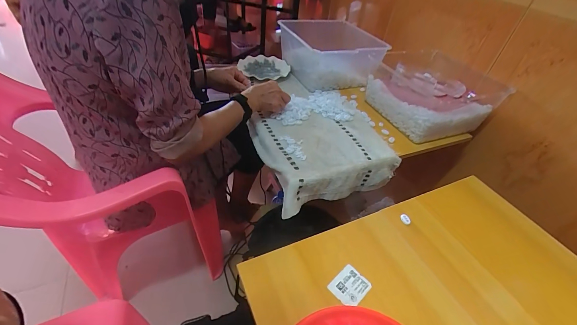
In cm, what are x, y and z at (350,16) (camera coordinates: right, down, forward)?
(40.6, -95.1, 174.0)

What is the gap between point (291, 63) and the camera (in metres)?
0.891

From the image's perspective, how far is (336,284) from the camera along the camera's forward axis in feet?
1.388

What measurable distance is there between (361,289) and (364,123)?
46.0cm

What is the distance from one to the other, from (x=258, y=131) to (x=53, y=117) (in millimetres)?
555

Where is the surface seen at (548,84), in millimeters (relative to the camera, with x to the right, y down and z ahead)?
(601, -180, 615)

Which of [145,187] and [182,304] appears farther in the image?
[182,304]

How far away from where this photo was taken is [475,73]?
29.45 inches

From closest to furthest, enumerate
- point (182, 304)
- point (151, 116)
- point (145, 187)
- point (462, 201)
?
point (151, 116), point (145, 187), point (462, 201), point (182, 304)

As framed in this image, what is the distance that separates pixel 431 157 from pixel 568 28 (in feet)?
1.554

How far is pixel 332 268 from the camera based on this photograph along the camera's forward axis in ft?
1.531

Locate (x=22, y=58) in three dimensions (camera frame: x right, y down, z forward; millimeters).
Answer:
(-1834, -717, 1837)

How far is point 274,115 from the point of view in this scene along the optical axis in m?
0.721

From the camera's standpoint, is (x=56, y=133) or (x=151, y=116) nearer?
(x=151, y=116)

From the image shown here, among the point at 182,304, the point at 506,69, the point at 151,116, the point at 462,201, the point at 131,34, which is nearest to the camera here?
the point at 131,34

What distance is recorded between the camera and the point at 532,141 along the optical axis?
26.31 inches

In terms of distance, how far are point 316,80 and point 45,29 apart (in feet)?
2.081

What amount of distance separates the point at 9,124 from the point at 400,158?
92.1cm

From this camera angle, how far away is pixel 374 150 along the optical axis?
0.654 m

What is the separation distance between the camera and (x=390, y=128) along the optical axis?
787mm

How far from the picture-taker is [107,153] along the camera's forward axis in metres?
0.506

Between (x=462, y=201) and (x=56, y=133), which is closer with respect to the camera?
(x=462, y=201)

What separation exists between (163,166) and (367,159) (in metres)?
0.459
